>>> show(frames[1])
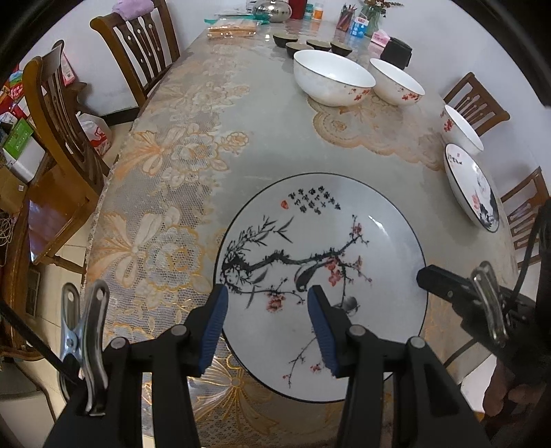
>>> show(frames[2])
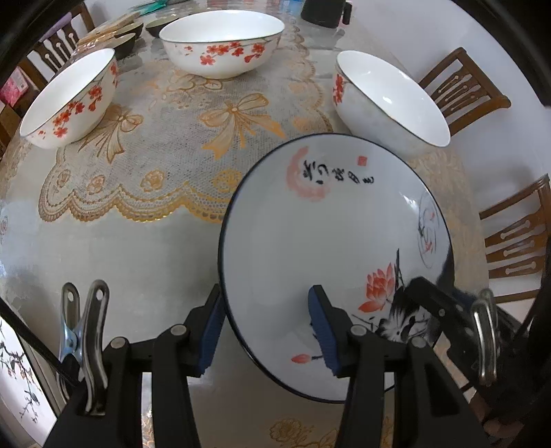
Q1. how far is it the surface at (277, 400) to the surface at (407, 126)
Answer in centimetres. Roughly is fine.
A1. The surface at (277, 400) and the surface at (407, 126) are 27 cm apart.

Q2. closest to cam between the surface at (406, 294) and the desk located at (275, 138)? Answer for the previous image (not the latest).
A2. Comparing how far the surface at (406, 294) and the desk located at (275, 138) are from the camera, the nearer is the surface at (406, 294).

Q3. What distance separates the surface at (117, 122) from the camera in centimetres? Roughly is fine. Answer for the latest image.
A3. From the lens, the surface at (117, 122) is about 15 cm away.

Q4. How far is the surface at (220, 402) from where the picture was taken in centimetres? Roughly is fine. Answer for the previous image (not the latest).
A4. The surface at (220, 402) is at a depth of 13 cm.

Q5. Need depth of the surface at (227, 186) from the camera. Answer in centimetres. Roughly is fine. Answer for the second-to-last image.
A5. The depth at the surface at (227, 186) is 20 cm.

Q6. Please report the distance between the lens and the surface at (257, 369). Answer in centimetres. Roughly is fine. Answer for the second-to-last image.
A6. The camera is separated from the surface at (257, 369) by 11 cm.

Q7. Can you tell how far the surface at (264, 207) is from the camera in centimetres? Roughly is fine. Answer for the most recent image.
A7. The surface at (264, 207) has a depth from the camera of 13 cm.

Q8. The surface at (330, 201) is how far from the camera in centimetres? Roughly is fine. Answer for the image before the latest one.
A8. The distance from the camera to the surface at (330, 201) comes out to 18 cm.

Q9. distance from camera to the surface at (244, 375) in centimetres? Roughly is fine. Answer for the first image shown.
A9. Judging by eye, the surface at (244, 375) is 15 cm from the camera.

